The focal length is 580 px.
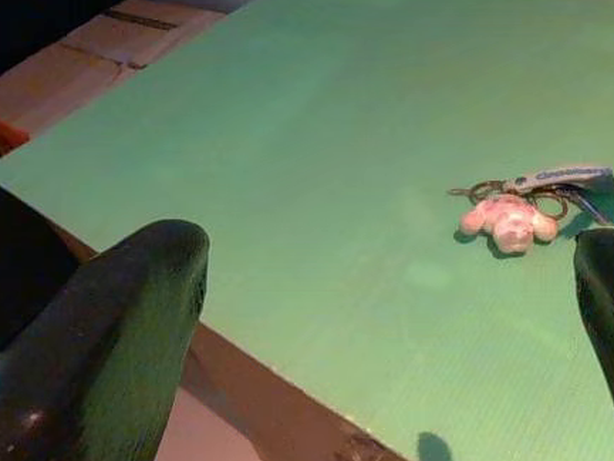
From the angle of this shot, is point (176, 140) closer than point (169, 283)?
No

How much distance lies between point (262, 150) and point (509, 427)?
0.256 meters

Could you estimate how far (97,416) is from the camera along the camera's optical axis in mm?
66

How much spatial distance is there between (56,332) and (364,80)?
42.9 cm

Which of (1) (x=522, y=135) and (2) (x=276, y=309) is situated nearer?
(2) (x=276, y=309)

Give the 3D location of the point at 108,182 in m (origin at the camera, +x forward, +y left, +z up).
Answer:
(0.435, 0.144, 0.034)

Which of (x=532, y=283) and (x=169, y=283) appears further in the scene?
(x=532, y=283)

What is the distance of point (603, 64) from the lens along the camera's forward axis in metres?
0.428

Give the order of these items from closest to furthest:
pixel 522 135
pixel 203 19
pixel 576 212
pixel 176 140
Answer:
pixel 576 212 → pixel 522 135 → pixel 176 140 → pixel 203 19

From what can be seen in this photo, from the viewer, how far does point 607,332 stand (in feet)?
0.278

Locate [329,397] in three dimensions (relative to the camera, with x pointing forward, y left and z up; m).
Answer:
(0.286, -0.012, -0.082)

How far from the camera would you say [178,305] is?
3.49 inches

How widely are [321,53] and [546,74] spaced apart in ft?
0.629

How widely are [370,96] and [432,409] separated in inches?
10.26

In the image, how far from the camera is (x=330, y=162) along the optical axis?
40.4 centimetres

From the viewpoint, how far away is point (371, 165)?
1.297ft

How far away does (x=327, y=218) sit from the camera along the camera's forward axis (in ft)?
1.210

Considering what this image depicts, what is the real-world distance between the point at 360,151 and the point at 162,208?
142 mm

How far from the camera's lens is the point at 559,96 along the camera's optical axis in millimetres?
409

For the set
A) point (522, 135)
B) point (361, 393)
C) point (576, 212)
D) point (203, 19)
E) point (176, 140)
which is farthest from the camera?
point (203, 19)

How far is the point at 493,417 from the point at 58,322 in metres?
0.238

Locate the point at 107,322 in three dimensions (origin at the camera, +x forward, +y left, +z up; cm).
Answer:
(6.9, 2.3, -1.1)

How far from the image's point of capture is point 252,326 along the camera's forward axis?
323 mm
